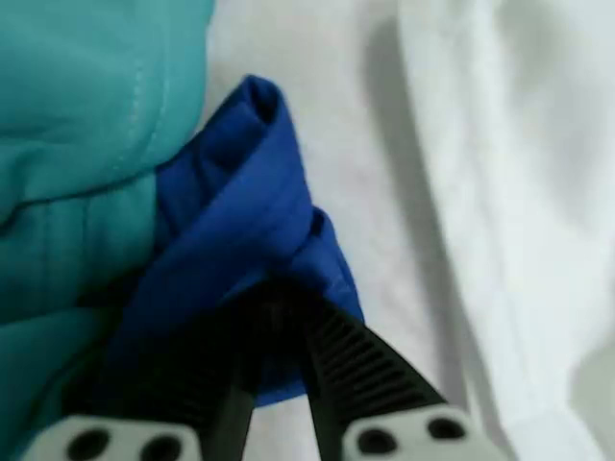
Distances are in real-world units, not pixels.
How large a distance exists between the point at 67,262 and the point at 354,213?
69 mm

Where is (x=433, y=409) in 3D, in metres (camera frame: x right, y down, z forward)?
(0.023, 0.033, 0.080)

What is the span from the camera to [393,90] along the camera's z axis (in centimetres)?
10.8

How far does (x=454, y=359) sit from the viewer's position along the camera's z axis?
0.131 m

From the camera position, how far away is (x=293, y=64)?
0.352 feet

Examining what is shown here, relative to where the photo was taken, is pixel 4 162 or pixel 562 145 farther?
pixel 562 145

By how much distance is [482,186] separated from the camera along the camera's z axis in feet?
0.374

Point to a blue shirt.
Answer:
(250, 192)

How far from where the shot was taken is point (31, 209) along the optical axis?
0.085m

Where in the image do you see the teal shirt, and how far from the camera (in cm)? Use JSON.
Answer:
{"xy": [77, 144], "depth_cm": 8.3}

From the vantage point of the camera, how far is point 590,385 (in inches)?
5.13

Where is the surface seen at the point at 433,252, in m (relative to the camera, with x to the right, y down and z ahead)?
(0.035, 0.006, 0.121)

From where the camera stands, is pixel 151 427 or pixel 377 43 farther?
pixel 377 43

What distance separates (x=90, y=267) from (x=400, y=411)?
0.232ft

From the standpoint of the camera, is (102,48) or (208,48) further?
(208,48)

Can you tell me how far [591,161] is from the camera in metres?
0.111

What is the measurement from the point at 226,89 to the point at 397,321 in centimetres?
8.0

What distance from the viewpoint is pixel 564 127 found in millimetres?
109
